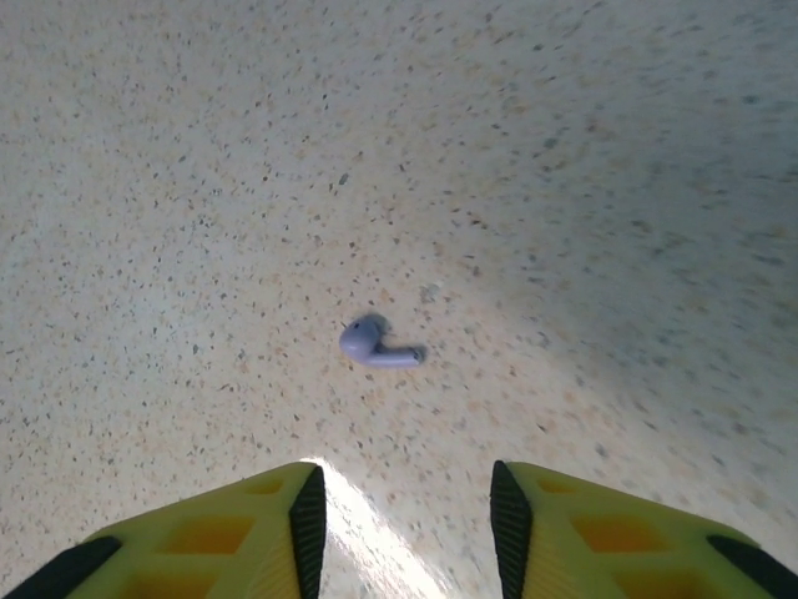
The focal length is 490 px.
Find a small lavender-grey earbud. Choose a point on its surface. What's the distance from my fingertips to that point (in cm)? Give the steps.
Where the fingertips would meet: at (408, 486), depth ≈ 9.3 cm
Small lavender-grey earbud: at (358, 342), depth ≈ 18.6 cm
Ahead = object depth − fingertip depth = 18.6 − 9.3 = 9.3 cm
Right of the fingertips ≈ -1.7 cm
Down from the fingertips ≈ -2.0 cm
Total distance = √(ahead² + right² + down²) = √(9.3² + (-1.7)² + (-2.0)²) = 9.7 cm
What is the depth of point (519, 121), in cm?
18.5
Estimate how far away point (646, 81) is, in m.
0.17
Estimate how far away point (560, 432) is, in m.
0.17
